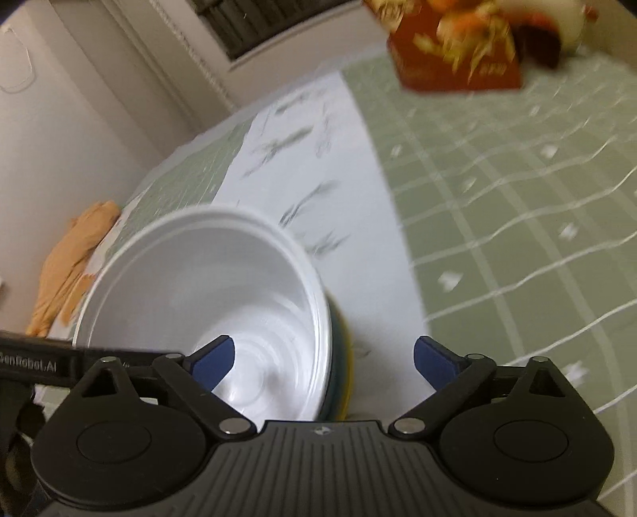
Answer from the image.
- depth to pixel <284, 49>: 159.2 centimeters.
- proximity winner pixel <88, 181> vs the white bowl at pixel <207, 302>: The white bowl at pixel <207, 302>.
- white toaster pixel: No white toaster in this image.
- orange cloth pixel: <72, 259>
- pixel <136, 127> depth (from camera): 151.6 centimeters.
